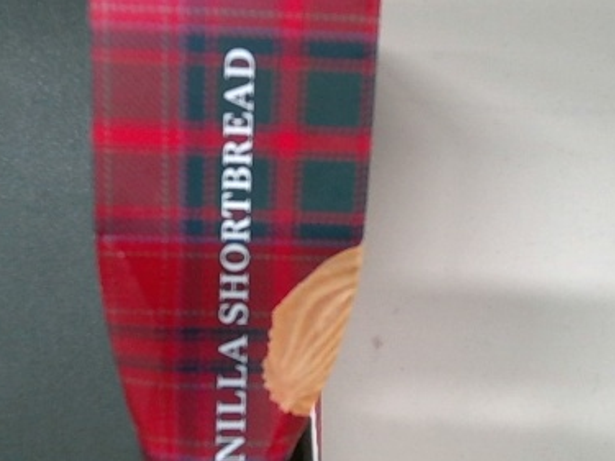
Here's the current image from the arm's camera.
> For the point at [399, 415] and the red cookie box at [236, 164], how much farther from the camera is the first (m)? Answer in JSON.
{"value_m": 0.138}
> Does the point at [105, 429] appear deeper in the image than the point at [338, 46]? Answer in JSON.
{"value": true}
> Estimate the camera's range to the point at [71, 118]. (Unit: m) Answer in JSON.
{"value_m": 0.211}
